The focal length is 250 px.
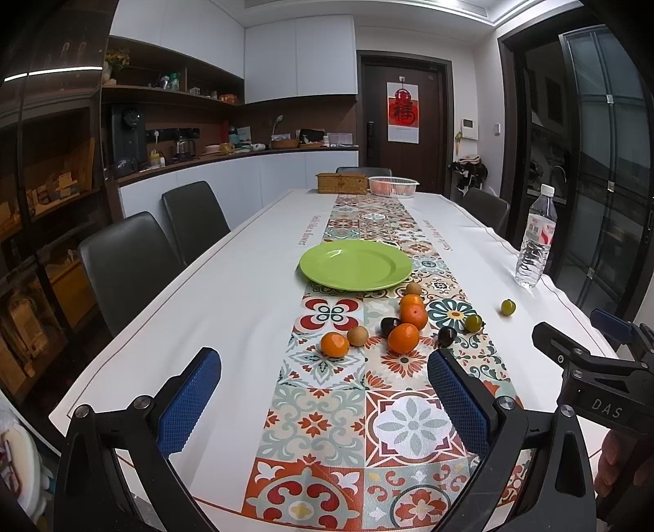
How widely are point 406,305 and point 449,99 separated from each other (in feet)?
8.41

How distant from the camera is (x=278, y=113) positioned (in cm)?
205.7

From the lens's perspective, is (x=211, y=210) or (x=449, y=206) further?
(x=211, y=210)

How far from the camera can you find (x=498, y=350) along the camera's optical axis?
0.923 ft

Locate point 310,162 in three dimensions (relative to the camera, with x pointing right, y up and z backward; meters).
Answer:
(-0.117, 1.014, -2.041)

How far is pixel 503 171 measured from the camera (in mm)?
1564

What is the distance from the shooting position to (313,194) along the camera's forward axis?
1216 millimetres

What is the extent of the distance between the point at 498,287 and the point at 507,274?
0.281 ft

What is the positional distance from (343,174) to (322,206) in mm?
314

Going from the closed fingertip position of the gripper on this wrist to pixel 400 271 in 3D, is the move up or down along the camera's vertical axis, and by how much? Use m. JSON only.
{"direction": "up", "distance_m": 0.046}

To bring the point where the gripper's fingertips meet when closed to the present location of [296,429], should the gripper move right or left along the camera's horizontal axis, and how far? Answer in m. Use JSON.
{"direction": "left", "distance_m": 0.026}

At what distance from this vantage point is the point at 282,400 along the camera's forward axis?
9.64 inches

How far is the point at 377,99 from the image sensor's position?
81.32 inches

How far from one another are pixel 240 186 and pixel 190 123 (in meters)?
0.74

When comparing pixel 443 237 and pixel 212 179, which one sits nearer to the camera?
pixel 443 237

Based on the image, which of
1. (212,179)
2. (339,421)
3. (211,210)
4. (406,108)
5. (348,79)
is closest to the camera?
(339,421)

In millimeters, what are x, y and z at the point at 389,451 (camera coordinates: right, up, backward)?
(60, -160, -186)

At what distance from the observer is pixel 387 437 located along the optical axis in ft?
0.66

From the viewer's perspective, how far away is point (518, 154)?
1413mm

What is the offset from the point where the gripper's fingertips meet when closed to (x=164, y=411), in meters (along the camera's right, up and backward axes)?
(-0.051, -0.008, 0.071)

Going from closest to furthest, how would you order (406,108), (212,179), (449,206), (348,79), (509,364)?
(509,364), (449,206), (212,179), (348,79), (406,108)

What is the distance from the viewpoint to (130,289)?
661mm

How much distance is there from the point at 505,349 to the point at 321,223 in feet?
2.05

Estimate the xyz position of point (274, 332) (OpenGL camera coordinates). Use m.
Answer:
(-0.070, -0.076, -0.342)

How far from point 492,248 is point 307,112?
217.5 centimetres

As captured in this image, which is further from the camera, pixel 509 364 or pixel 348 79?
pixel 348 79

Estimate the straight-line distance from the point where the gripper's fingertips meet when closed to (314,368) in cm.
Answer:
17.0
